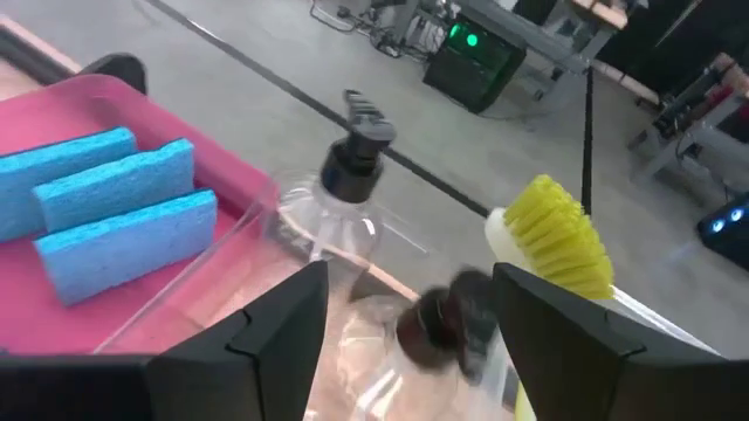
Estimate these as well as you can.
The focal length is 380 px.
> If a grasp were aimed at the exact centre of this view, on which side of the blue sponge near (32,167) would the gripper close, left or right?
Right.
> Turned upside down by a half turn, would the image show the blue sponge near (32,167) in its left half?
No.
